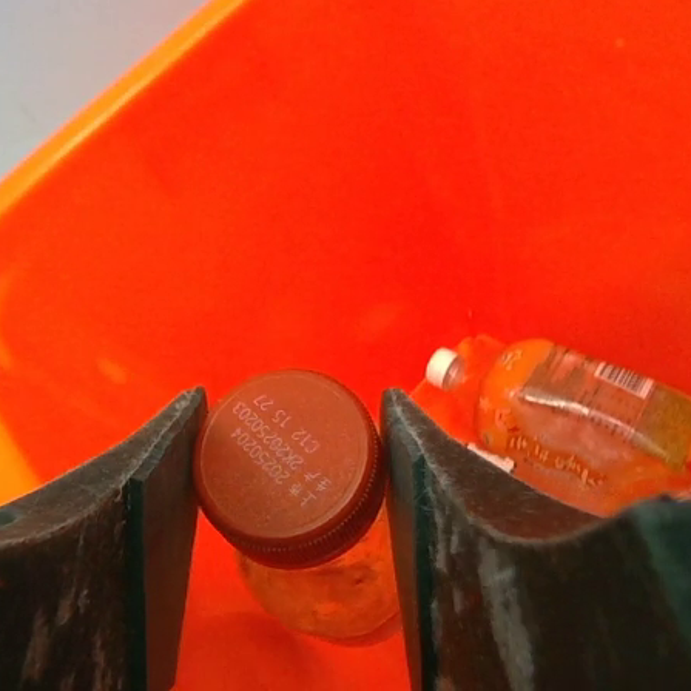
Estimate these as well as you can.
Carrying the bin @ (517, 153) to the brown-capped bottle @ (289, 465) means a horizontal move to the left in the frame.
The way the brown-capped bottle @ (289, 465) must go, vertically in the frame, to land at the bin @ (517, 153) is up.
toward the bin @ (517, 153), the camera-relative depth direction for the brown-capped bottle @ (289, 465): farther
